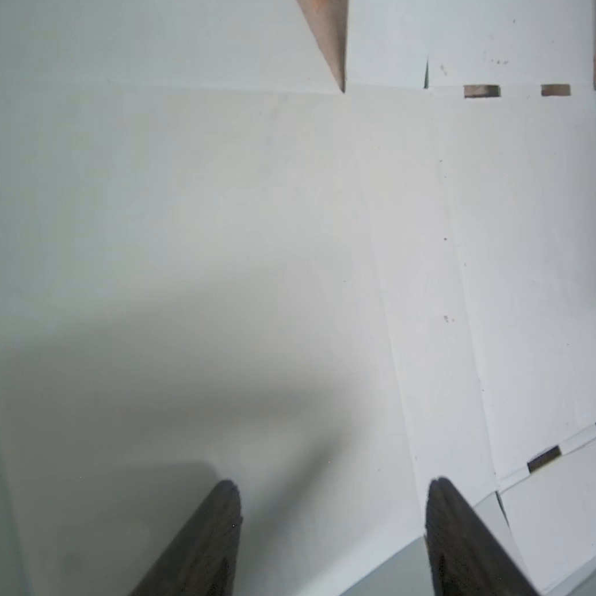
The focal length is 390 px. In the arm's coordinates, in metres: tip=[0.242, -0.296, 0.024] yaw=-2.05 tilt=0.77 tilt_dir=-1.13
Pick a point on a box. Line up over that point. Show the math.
Box: pixel (161, 268)
Going straight down, the gripper lands at: (299, 478)
Gap right in the image: about -0.038 m
Gap up in the image: about 0.052 m
Image right, in the arm's axes = (cos(yaw), sin(yaw)) = (cos(-2.05), sin(-2.05)) = (-0.461, -0.887)
Image up, in the arm's axes = (-sin(yaw), cos(yaw)) = (0.887, -0.461)
Move = gap right * image right + gap up * image up = -0.038 * (-0.461, -0.887) + 0.052 * (0.887, -0.461) = (0.064, 0.010) m
Goal = tip + move = (0.242, -0.296) + (0.064, 0.010) = (0.306, -0.286) m
Length of the move = sqrt(0.064^2 + 0.010^2) = 0.065 m
Lined up before the move (within 0.02 m)? 0.065 >= 0.02, so no
